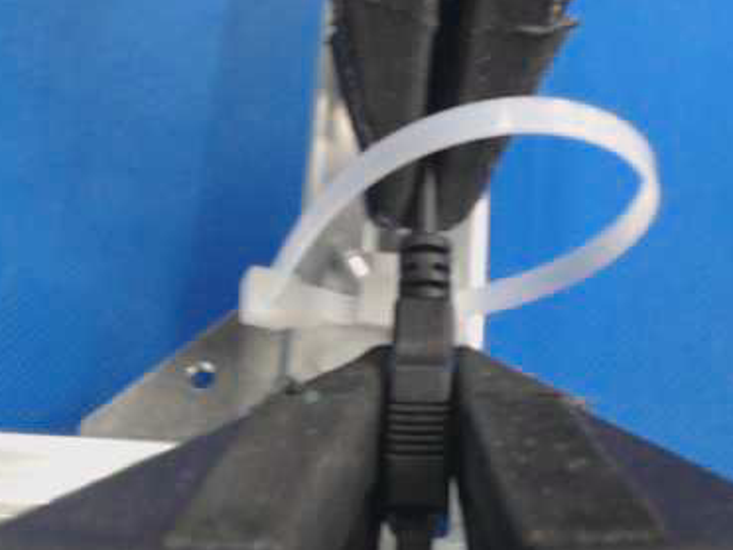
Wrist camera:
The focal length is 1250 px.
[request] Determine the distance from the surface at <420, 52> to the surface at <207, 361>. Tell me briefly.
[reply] Roughly 66 millimetres in a straight line.
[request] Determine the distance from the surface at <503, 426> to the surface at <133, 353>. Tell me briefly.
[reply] Roughly 114 millimetres in a straight line.
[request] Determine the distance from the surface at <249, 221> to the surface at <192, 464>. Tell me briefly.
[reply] Roughly 132 millimetres in a straight line.
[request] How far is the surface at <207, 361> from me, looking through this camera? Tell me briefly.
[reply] Around 189 millimetres.
